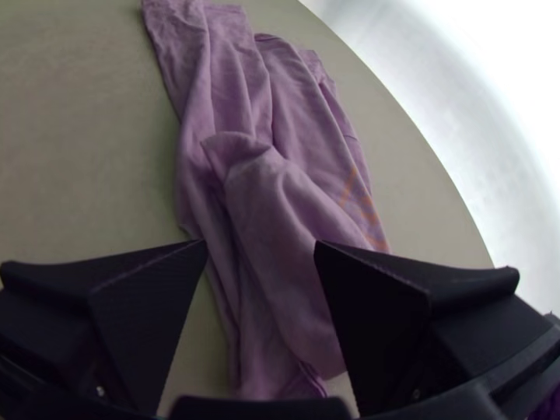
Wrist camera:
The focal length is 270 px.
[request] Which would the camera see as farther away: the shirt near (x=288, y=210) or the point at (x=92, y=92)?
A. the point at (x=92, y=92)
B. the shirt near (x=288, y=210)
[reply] A
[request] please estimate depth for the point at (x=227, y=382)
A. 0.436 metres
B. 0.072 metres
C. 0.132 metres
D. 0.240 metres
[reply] C
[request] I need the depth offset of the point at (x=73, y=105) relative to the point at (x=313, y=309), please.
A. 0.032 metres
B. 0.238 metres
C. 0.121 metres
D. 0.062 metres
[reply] A
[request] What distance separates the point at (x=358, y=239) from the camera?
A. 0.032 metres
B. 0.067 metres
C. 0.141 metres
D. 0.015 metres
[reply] C
